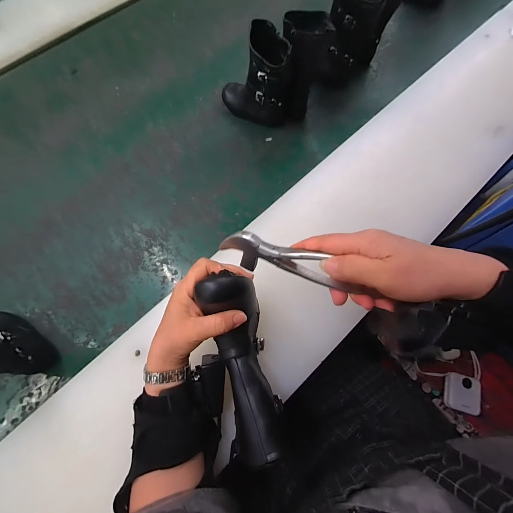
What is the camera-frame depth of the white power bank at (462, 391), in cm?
56.6
